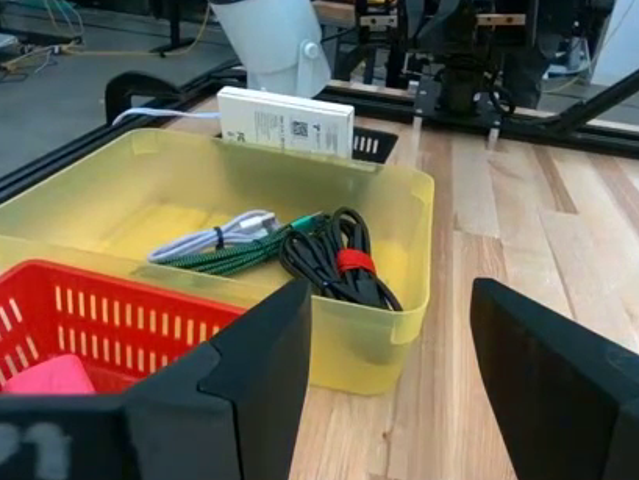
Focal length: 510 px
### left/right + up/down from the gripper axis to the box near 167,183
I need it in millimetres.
left 173mm, down 70mm

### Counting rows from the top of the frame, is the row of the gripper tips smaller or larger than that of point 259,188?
larger

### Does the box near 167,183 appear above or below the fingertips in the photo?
above

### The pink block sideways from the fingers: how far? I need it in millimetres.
left 146mm

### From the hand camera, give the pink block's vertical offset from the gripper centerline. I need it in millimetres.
down 92mm

